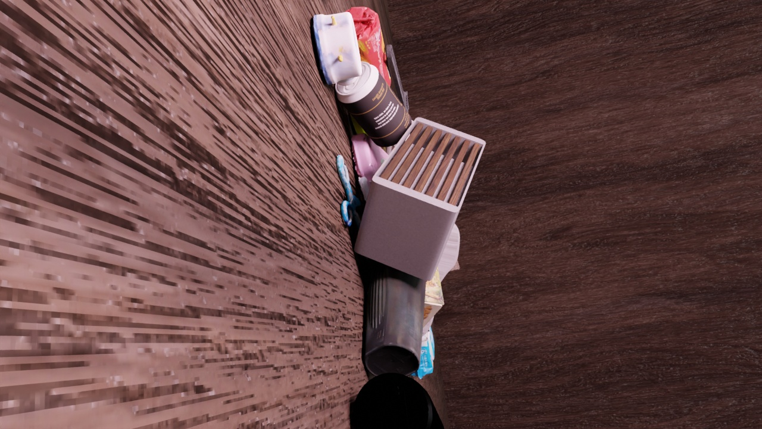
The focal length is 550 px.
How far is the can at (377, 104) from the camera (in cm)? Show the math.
Opposite edges: (342, 80), (395, 144)
True size parallel to the image plane ≈ 12.5 cm
Size in pixels = √((395 − 342)² + (144 − 80)²) = 83 px
Distance from the camera = focal length × true size ÷ size in pixels = 550 × 12.5 ÷ 83 = 82.8 cm
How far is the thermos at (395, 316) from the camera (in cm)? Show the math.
Opposite edges: (375, 261), (378, 375)
True size parallel to the image plane ≈ 15.9 cm
Size in pixels = √((378 − 375)² + (375 − 261)²) = 114 px
Distance from the camera = focal length × true size ÷ size in pixels = 550 × 15.9 ÷ 114 = 76.7 cm
